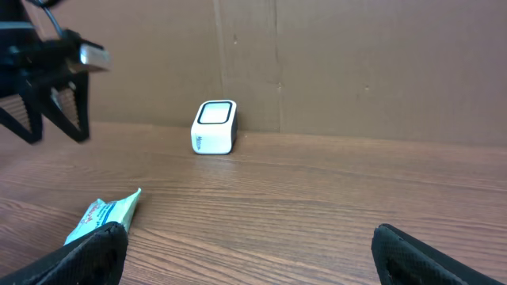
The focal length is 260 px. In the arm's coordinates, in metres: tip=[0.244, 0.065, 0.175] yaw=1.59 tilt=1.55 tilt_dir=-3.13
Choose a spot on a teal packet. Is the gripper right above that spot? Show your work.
Teal packet: at (115, 210)
Where the gripper would land: below the image
Error right in the image ~ -0.207 m
Error up in the image ~ 0.217 m
Image right, in the arm's axes = (cos(yaw), sin(yaw)) = (cos(1.59), sin(1.59)) = (-0.019, 1.000)
Image up, in the arm's axes = (-sin(yaw), cos(yaw)) = (-1.000, -0.019)
Move = error right * image right + error up * image up = -0.207 * (-0.019, 1.000) + 0.217 * (-1.000, -0.019) = (-0.213, -0.211) m
Goal = tip + move = (0.244, 0.065) + (-0.213, -0.211) = (0.031, -0.146) m
Length of the move = sqrt((-0.213)**2 + (-0.211)**2) = 0.300 m
Lined up (within 0.02 m)? 0.300 >= 0.02, so no
